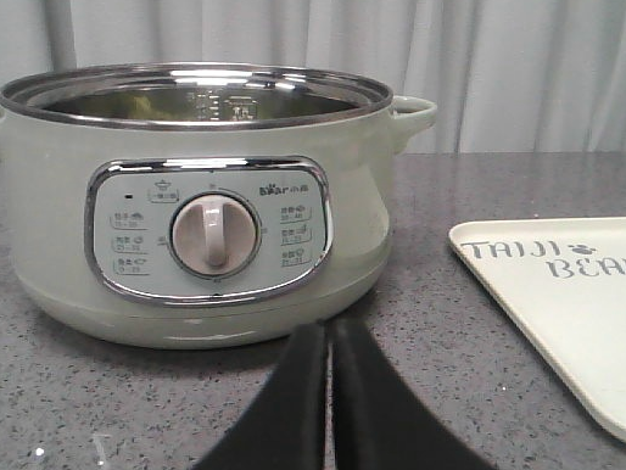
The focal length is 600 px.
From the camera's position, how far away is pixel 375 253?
0.361 m

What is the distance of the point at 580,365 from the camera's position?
33.2cm

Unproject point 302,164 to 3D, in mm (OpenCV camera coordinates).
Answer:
(-5, -34, 295)

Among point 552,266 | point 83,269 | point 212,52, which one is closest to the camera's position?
point 83,269

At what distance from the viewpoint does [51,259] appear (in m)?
0.314

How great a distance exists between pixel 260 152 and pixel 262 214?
0.098 feet

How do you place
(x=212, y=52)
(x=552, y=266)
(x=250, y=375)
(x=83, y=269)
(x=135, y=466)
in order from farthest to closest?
(x=212, y=52) → (x=552, y=266) → (x=250, y=375) → (x=83, y=269) → (x=135, y=466)

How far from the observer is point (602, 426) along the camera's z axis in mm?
287

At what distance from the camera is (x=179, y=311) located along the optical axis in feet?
0.992

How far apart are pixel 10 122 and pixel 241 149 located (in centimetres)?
12.5

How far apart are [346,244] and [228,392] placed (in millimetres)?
99

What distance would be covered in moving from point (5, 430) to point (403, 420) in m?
0.264

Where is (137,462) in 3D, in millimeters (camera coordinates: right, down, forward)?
(-76, 98, 268)

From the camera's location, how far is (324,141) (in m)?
0.302

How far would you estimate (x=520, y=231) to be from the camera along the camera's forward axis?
20.01 inches

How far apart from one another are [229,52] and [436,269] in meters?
0.405

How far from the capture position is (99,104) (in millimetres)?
438

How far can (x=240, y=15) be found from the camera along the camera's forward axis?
69.9 centimetres

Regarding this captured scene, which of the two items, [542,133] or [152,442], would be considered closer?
[152,442]

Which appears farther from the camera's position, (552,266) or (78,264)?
(552,266)

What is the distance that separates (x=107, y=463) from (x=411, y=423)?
0.225 m

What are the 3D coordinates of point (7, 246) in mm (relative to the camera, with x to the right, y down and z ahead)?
(-238, 9, 479)

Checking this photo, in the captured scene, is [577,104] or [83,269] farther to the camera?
[577,104]
